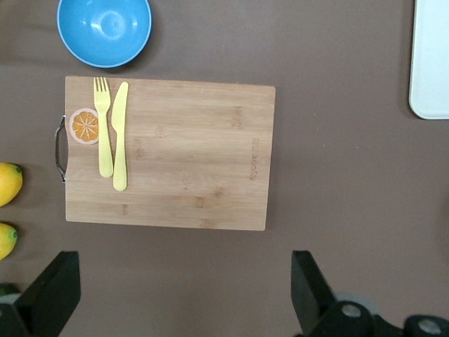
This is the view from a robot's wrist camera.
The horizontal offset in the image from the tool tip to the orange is one hundred eighty-three millimetres to the left.
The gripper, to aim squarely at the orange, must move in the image up.
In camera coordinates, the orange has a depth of five hundred sixty-three millimetres.
